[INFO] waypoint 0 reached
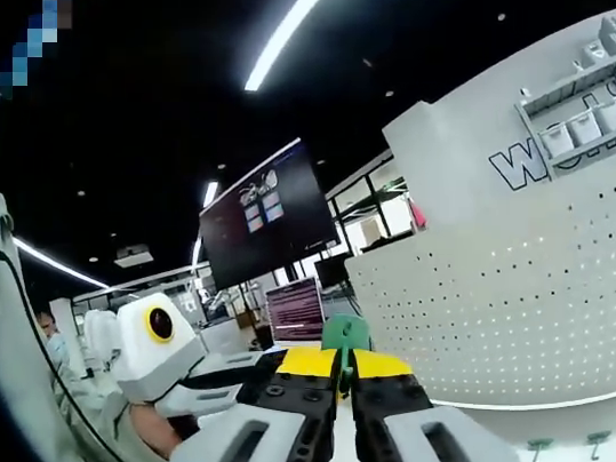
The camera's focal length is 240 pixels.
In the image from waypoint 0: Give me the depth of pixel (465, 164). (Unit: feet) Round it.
~7 ft
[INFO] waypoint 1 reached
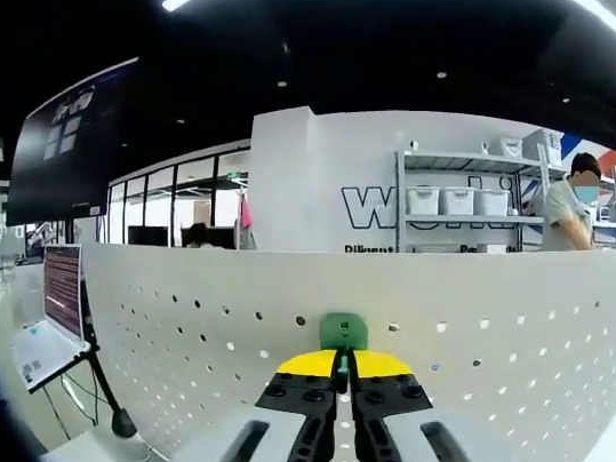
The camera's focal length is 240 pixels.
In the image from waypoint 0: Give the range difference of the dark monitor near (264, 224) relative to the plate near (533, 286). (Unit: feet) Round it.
~2 ft
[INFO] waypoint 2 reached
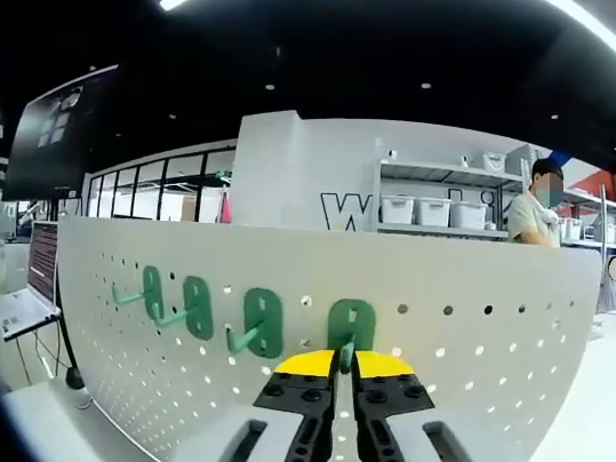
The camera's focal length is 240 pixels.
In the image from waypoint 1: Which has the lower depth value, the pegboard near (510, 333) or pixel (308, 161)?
The pegboard near (510, 333)
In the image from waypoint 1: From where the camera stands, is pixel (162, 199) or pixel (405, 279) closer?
Pixel (405, 279)
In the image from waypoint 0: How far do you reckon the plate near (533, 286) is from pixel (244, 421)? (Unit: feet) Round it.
~1 ft
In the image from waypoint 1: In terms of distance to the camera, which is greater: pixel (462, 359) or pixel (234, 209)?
Pixel (234, 209)
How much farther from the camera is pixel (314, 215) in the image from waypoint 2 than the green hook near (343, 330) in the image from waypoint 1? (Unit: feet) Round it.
8 ft
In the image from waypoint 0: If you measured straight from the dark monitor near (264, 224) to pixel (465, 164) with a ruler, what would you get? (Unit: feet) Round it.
~8 ft
